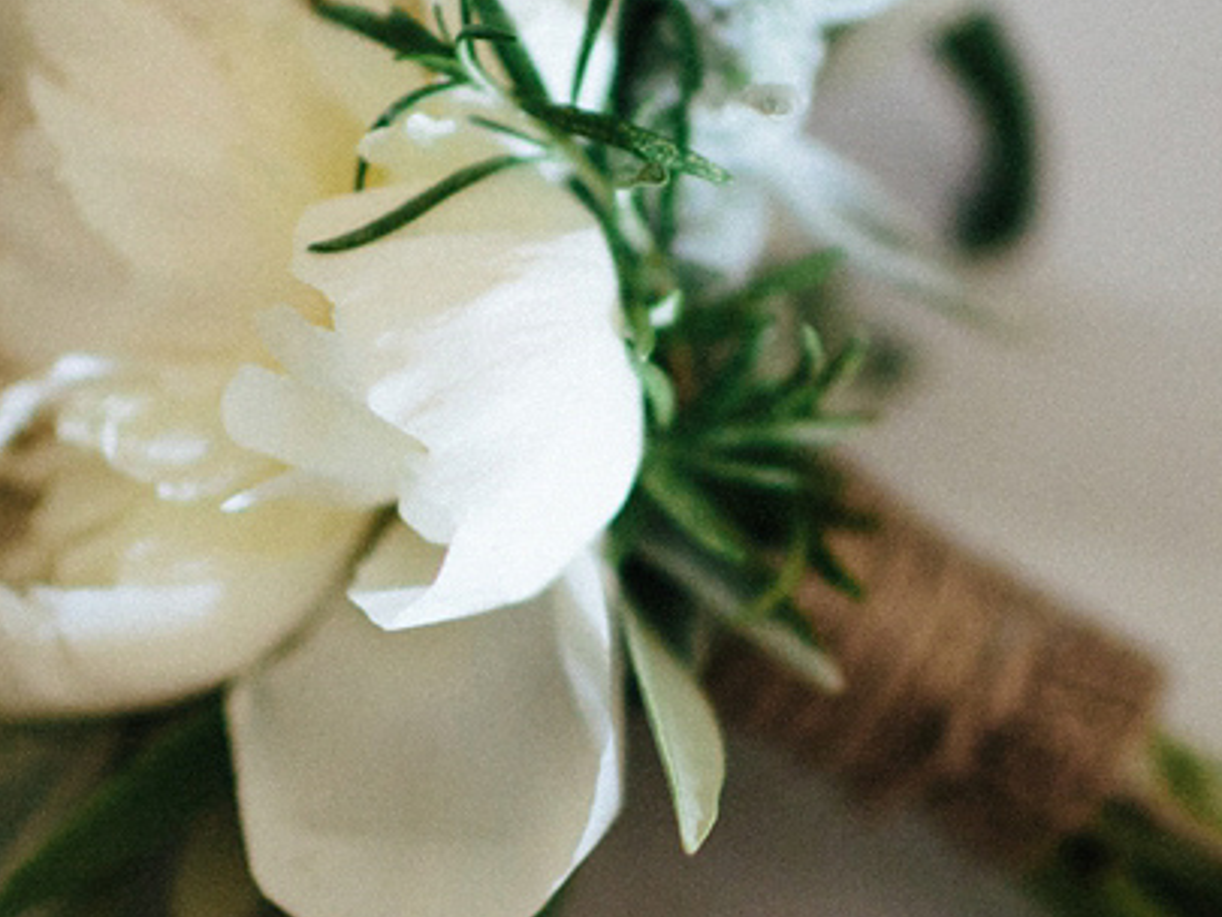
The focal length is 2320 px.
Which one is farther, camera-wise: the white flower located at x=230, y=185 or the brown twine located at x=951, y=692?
brown twine

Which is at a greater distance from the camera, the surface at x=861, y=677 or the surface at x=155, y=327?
surface at x=861, y=677

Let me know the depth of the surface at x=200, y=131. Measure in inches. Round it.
5

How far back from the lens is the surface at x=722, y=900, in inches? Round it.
7

